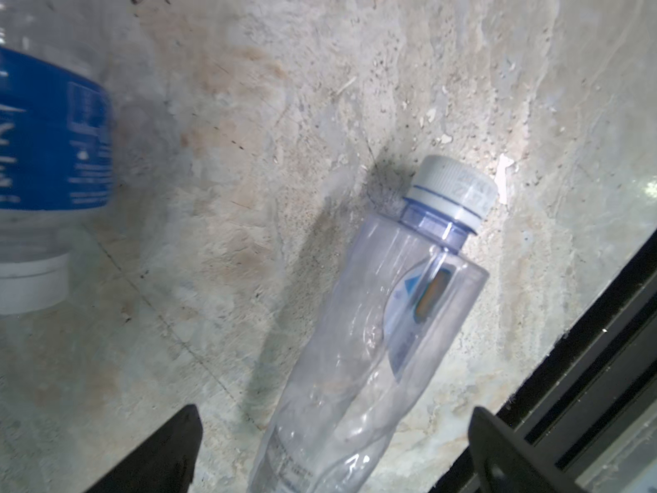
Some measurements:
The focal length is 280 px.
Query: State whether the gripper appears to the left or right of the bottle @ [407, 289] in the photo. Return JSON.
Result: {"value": "left"}
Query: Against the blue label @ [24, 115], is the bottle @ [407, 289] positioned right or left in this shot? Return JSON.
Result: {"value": "right"}
